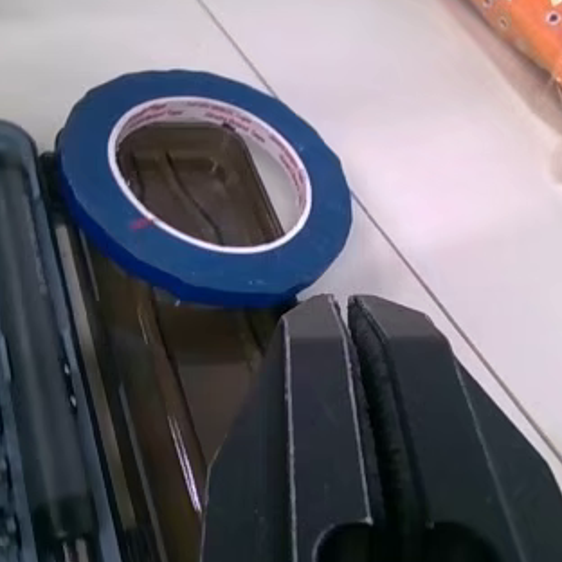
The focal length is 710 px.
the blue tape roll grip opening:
4.4 inches
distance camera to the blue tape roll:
9.9 inches
